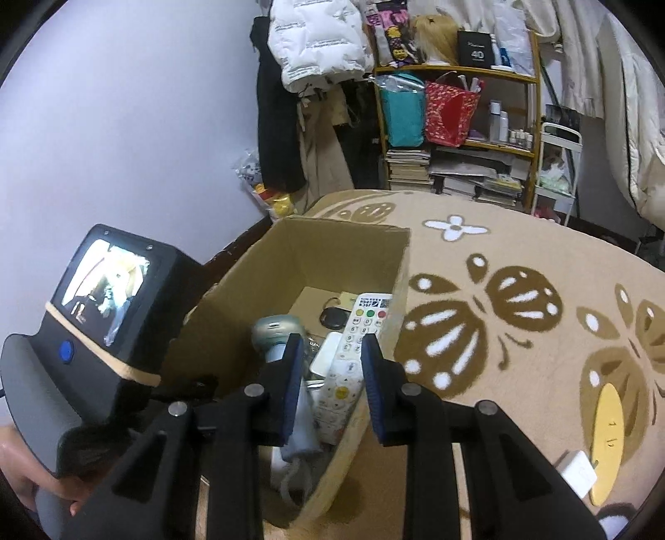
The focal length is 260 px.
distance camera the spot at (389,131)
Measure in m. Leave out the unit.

0.934

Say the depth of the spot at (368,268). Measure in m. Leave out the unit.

0.281

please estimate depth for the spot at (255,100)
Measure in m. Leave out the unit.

1.002

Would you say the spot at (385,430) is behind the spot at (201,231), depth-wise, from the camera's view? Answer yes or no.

No.

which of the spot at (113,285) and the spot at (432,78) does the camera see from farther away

spot at (432,78)

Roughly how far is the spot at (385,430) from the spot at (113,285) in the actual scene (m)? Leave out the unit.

0.122

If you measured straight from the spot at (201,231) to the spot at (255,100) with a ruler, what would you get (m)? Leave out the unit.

0.695

